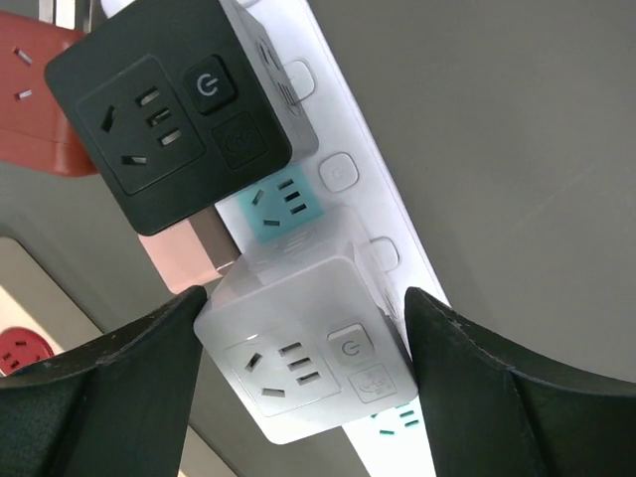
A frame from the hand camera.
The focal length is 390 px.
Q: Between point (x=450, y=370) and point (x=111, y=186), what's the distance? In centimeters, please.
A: roughly 11.3 cm
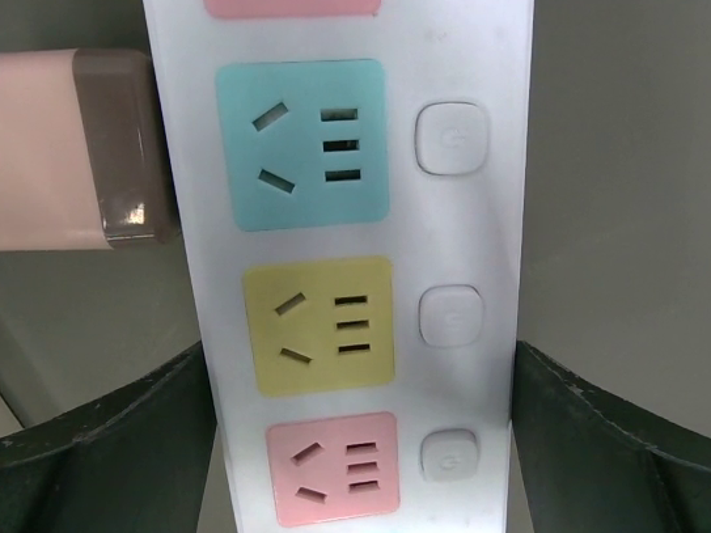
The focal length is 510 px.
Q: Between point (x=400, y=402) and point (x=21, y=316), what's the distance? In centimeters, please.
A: roughly 12.6 cm
